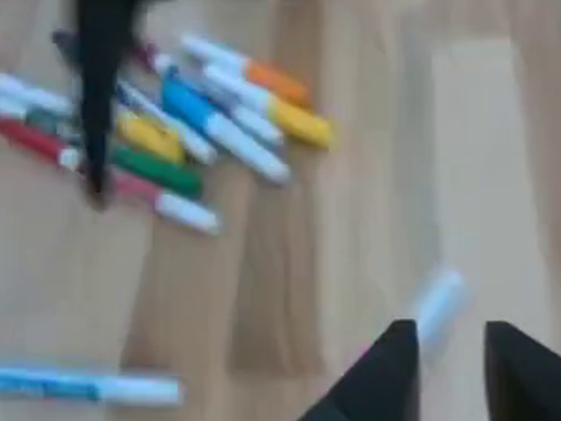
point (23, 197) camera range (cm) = 31
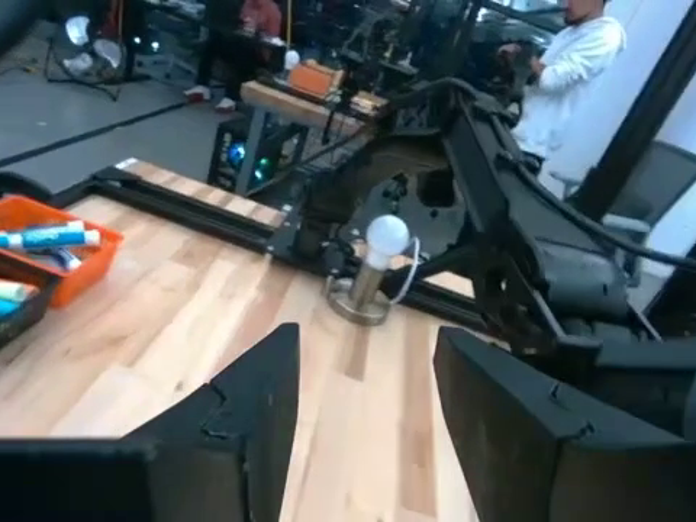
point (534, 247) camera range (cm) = 26
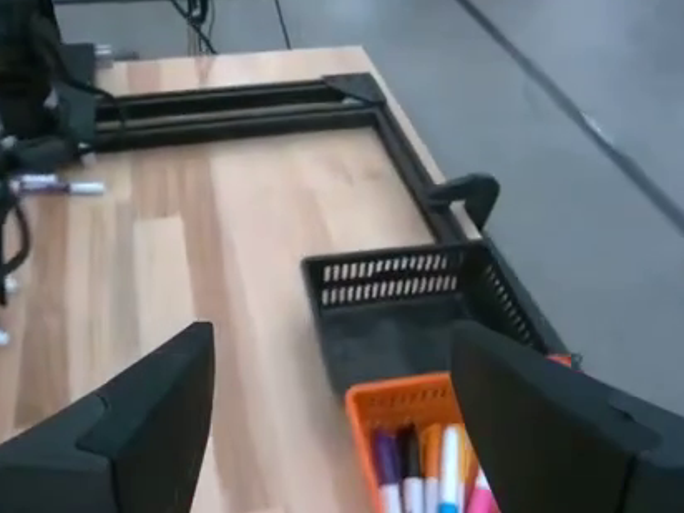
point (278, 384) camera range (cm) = 39
